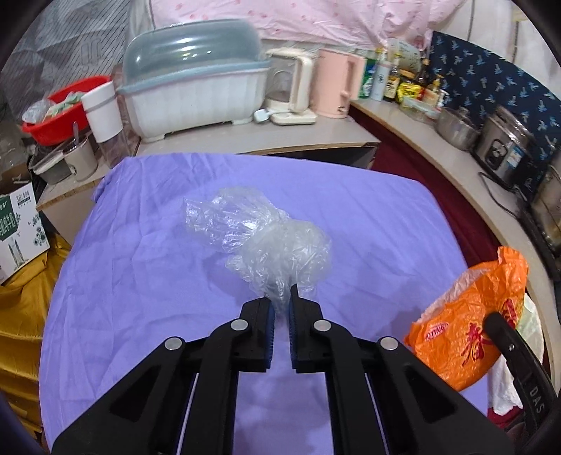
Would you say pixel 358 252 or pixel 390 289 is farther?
pixel 358 252

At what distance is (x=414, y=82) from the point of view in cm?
68.3

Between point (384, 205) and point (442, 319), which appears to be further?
point (384, 205)

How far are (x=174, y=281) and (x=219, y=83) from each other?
45.3 centimetres

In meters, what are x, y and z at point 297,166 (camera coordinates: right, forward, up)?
(0.031, 0.387, 0.113)

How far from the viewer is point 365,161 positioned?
64.6cm

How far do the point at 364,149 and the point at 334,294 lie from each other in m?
0.527

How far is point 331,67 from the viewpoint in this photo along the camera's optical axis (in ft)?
1.735

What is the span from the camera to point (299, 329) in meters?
0.077

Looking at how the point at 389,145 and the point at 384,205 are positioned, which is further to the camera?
the point at 389,145

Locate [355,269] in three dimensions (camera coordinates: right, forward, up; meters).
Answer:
(0.096, 0.265, -0.055)

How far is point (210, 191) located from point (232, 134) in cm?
27.3

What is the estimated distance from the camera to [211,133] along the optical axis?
20.13 inches

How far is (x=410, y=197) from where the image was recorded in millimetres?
379

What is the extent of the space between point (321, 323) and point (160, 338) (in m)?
0.193

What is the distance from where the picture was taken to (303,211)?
0.318 metres

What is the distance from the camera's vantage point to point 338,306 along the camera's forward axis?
23.1 cm
